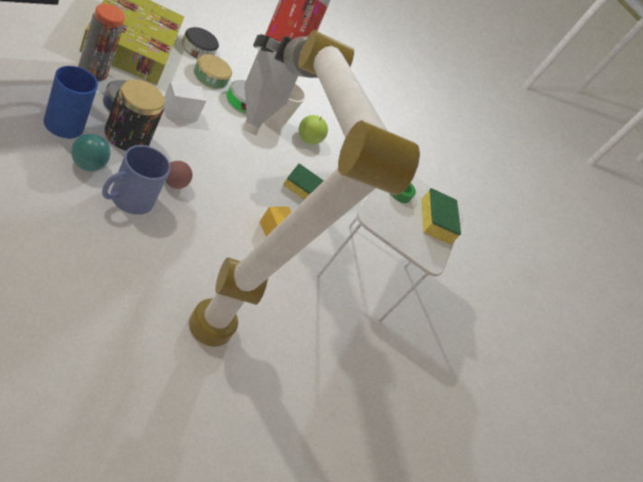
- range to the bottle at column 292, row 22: 1.18 meters
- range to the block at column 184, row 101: 1.34 meters
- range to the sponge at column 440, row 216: 1.21 meters
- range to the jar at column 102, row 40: 1.25 meters
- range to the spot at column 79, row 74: 1.17 meters
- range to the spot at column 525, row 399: 1.35 meters
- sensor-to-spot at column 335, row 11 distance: 2.05 meters
